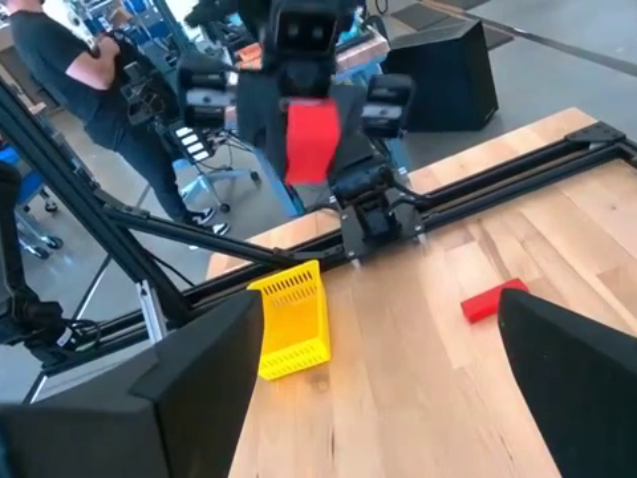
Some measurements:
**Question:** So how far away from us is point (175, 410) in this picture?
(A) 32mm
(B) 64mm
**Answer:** (B)

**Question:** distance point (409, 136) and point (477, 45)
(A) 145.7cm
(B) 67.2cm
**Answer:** (B)

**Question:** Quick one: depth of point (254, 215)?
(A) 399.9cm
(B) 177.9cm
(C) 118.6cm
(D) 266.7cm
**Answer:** (D)

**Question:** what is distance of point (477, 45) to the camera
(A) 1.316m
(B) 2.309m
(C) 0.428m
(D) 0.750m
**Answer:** (B)

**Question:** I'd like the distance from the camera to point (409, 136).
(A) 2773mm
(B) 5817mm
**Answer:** (A)

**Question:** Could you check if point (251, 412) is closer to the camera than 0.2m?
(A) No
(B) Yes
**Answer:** (A)

